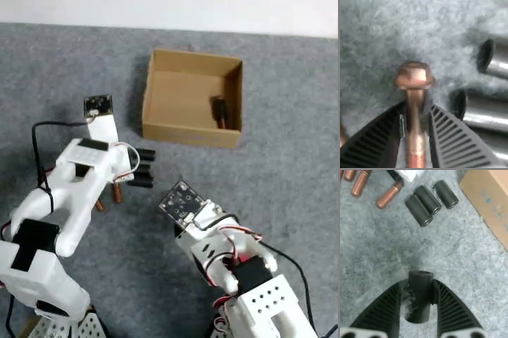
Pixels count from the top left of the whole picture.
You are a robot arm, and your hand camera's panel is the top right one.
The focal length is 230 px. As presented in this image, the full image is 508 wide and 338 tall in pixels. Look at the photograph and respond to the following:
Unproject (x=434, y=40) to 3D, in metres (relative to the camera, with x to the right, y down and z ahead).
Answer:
(0.006, -0.022, 0.116)

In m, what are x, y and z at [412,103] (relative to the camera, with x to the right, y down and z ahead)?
(-0.006, 0.009, 0.109)

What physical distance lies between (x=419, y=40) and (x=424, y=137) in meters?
0.050

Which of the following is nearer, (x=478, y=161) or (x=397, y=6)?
(x=478, y=161)

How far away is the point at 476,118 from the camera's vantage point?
113mm

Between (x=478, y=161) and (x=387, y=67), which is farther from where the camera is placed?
(x=387, y=67)

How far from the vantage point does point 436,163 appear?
0.296 ft

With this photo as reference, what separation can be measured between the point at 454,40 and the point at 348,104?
0.217 ft

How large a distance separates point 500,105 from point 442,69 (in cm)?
3.4

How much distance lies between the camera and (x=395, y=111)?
0.115 metres

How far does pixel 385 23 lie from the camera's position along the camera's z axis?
0.112 m

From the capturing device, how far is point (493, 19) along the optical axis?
0.117 meters

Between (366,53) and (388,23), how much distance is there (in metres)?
0.019

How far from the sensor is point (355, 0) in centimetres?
10.8

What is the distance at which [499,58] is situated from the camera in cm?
10.7

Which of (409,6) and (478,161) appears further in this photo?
(409,6)

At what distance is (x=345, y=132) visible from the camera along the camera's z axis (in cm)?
12.4
